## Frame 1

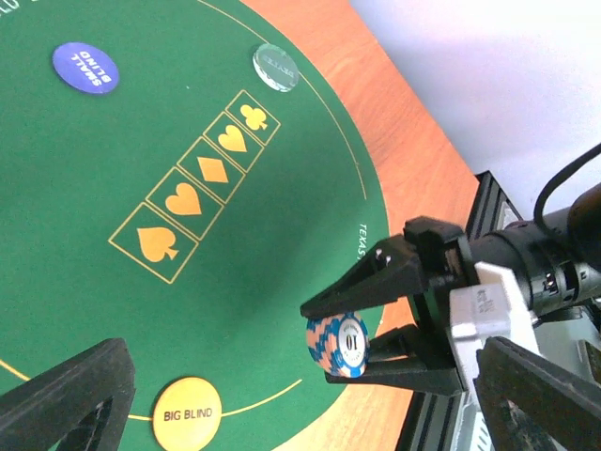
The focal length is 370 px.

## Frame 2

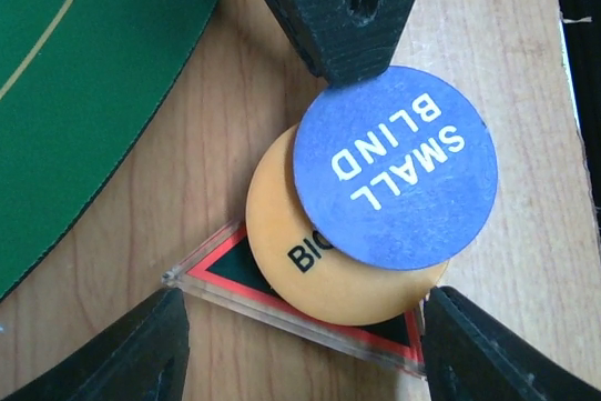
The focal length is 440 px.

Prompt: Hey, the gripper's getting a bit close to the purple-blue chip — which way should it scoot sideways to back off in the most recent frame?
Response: left

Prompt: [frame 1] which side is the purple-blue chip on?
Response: left

